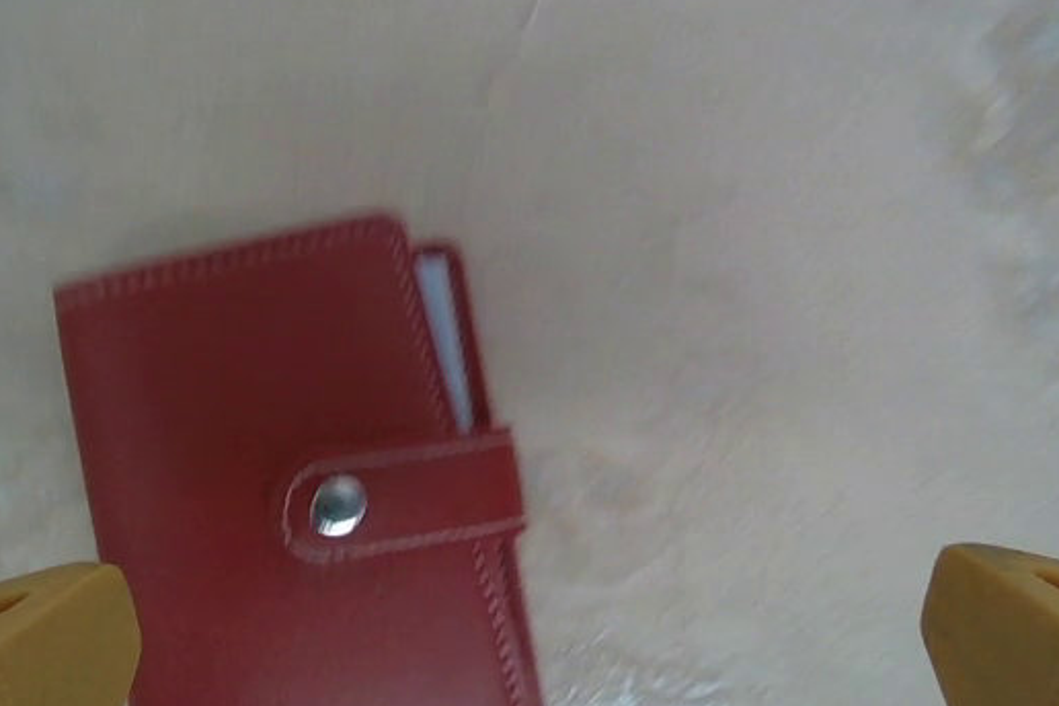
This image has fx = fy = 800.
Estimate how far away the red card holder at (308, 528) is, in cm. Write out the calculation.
Real span ≈ 7.8 cm
Edge pixels: (102, 556), (516, 475)
Span in pixels = √((516 - 102)² + (556 - 475)²) = 422 px
Depth = focal length · real span / span in pixels = 800 · 7.8 / 422 = 14.8 cm
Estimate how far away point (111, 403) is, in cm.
14.4
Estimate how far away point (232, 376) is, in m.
0.146
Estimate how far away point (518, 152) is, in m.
0.181
